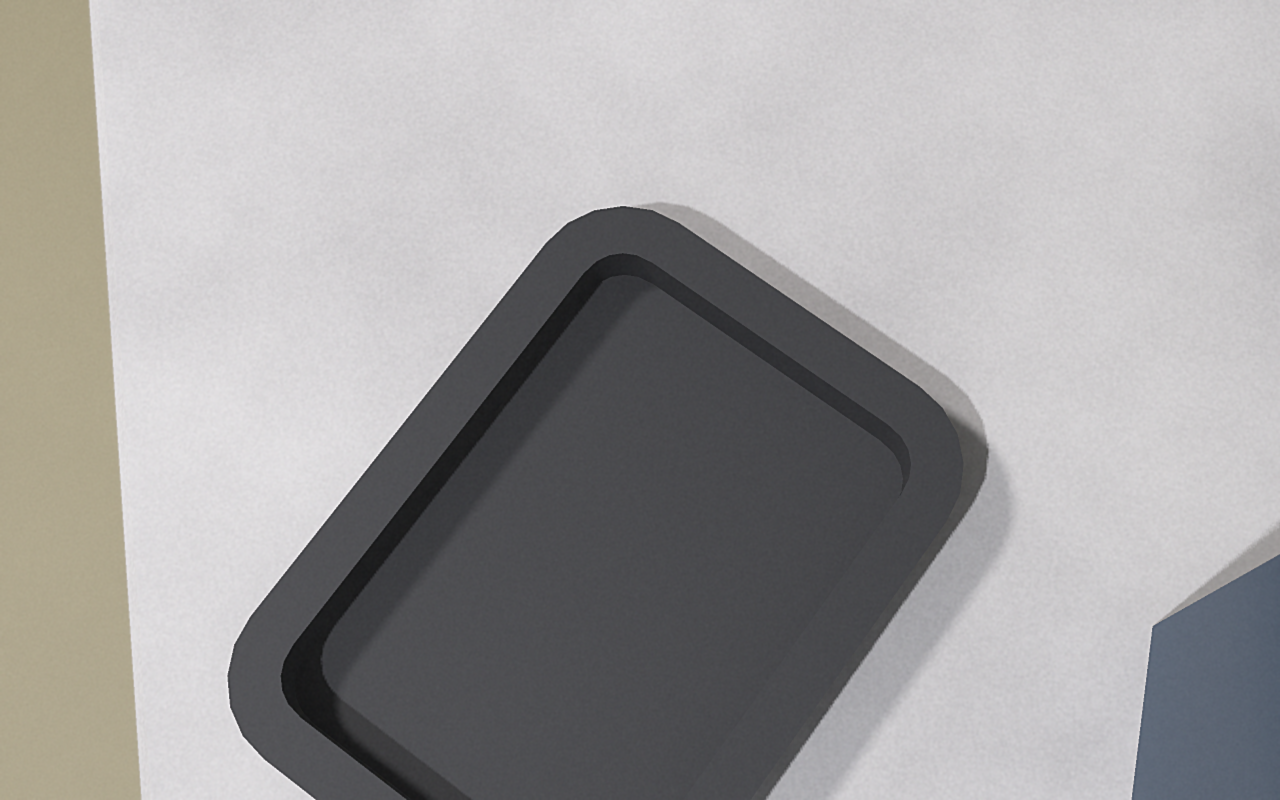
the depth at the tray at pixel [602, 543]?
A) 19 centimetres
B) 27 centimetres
B
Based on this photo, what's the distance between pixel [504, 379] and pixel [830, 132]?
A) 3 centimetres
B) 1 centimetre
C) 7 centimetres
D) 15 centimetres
C
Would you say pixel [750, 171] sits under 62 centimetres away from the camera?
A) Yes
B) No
A
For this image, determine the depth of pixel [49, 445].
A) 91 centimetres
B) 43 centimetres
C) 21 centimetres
A
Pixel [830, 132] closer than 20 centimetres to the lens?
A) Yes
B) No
B
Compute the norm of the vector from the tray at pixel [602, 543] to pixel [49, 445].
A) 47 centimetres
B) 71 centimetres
B
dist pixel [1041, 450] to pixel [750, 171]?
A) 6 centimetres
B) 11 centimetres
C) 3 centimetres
A
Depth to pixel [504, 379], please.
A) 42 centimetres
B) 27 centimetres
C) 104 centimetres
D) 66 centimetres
B
